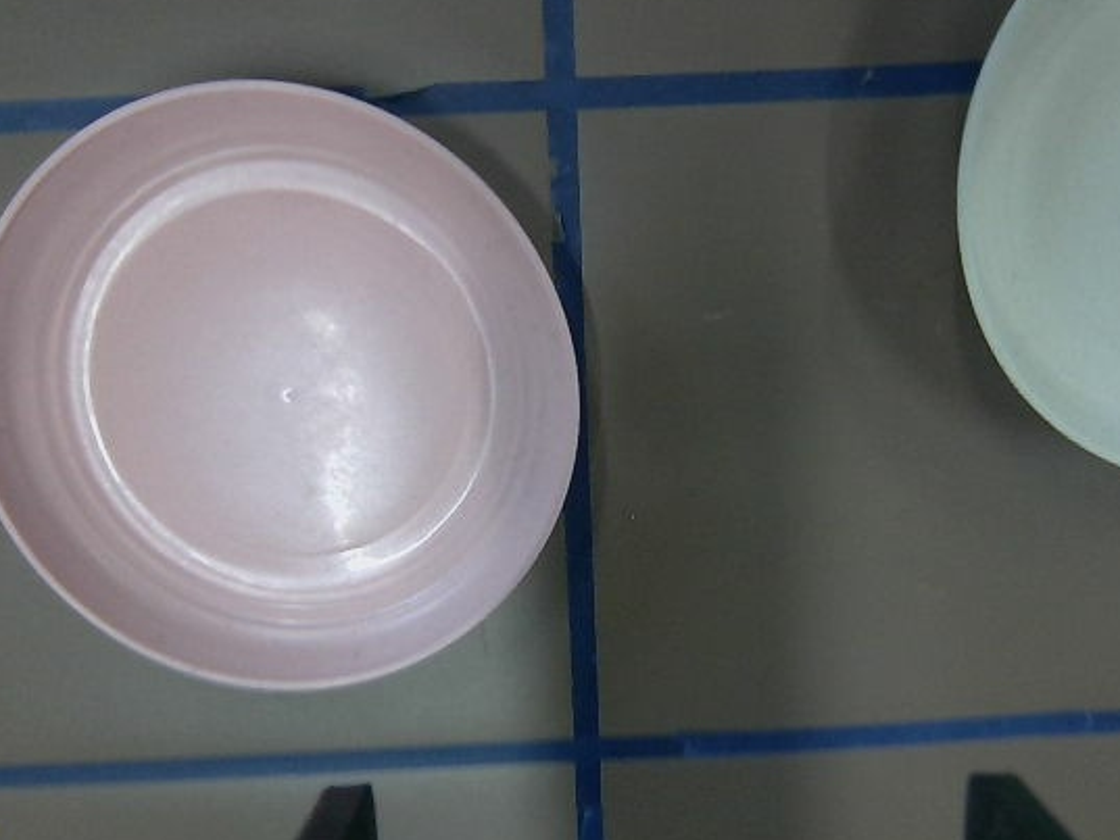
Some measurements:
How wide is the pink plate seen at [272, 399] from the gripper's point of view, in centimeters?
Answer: 20.6
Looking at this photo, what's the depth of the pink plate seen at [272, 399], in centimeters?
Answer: 34.4
